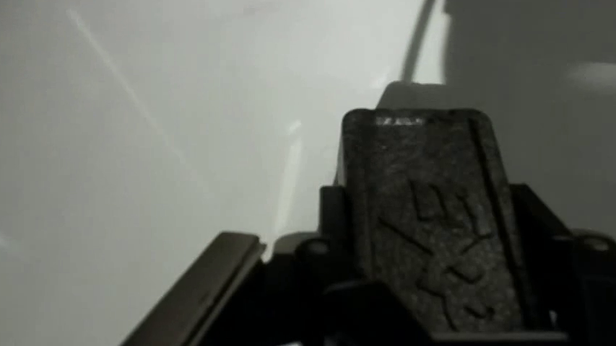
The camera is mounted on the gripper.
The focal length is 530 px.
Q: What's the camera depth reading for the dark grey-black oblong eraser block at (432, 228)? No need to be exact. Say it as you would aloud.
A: Fourteen centimetres
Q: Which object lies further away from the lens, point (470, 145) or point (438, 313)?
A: Point (470, 145)
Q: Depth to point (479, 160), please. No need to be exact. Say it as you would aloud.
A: Sixteen centimetres
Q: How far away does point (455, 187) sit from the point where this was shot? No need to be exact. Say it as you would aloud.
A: Fifteen centimetres
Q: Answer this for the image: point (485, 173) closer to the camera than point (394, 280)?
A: No
